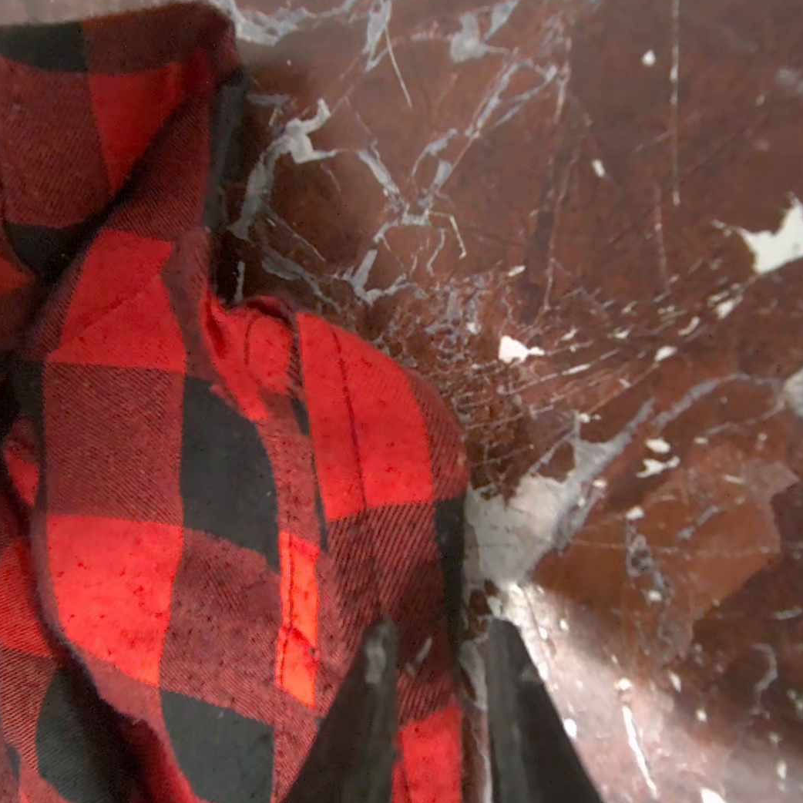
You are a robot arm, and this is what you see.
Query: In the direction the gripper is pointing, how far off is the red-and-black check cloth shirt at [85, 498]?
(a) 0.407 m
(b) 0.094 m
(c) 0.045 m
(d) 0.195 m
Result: c
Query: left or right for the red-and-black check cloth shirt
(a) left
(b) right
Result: a
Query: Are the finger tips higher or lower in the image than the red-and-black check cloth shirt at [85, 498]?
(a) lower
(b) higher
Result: a
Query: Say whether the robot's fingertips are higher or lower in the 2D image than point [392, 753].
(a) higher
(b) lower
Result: a
